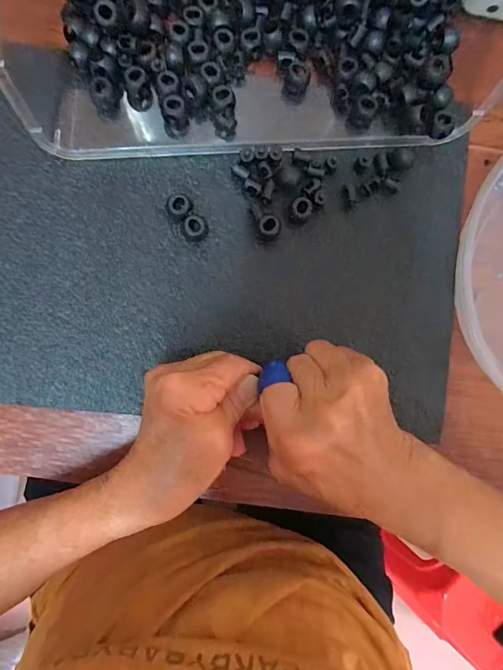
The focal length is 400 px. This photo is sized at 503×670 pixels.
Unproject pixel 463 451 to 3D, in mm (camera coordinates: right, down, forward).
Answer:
(157, 87, 303)

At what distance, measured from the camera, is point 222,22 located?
281mm

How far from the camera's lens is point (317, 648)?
0.27m

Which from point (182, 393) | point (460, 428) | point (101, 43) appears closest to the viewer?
point (182, 393)

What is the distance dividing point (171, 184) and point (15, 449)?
21.8cm

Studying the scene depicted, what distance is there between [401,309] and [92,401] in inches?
8.98

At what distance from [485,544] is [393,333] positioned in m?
0.14

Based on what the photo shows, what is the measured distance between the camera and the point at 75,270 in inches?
10.71

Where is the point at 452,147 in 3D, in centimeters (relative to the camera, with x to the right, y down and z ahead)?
(14.4, -13.5, 30.2)

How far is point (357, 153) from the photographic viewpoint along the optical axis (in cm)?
28.9

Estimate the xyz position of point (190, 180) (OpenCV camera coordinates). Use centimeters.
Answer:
(-4.4, -10.9, 28.5)

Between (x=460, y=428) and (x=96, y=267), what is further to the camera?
(x=460, y=428)

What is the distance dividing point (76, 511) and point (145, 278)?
0.15 meters

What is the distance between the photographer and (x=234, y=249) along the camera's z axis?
0.28 m

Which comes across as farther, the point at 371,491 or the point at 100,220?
the point at 100,220

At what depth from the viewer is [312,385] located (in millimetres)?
218

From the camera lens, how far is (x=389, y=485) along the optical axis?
0.22 meters

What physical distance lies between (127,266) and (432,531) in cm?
24.6

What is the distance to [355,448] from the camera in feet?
0.68

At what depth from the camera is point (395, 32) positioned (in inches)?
11.00

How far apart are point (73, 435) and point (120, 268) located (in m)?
0.12

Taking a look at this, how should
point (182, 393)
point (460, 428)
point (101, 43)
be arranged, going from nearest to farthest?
1. point (182, 393)
2. point (101, 43)
3. point (460, 428)

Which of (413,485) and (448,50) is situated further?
(448,50)
